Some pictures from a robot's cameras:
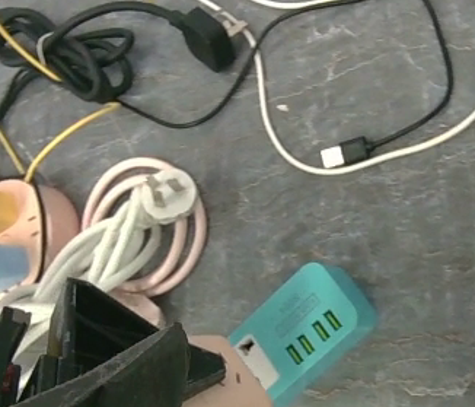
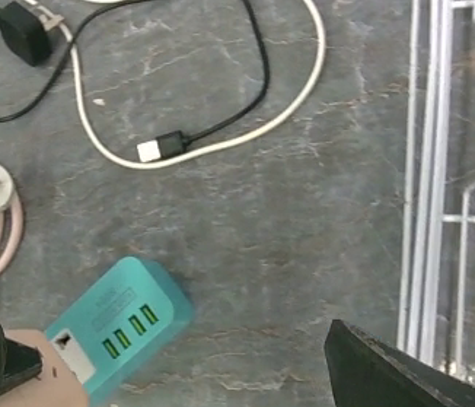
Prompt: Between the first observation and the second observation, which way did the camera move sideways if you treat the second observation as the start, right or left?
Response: Left.

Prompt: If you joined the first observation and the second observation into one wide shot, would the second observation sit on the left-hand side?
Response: No.

